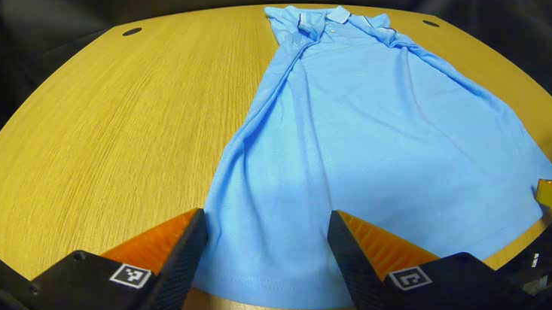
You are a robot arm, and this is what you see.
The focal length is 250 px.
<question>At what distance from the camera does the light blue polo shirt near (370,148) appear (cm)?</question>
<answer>19.9 cm</answer>
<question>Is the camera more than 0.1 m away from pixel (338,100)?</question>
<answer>yes</answer>
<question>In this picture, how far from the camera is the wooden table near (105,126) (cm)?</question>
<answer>22.3 cm</answer>
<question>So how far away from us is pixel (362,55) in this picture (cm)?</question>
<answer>31.2 cm</answer>
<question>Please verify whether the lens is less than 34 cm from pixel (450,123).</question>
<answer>yes</answer>
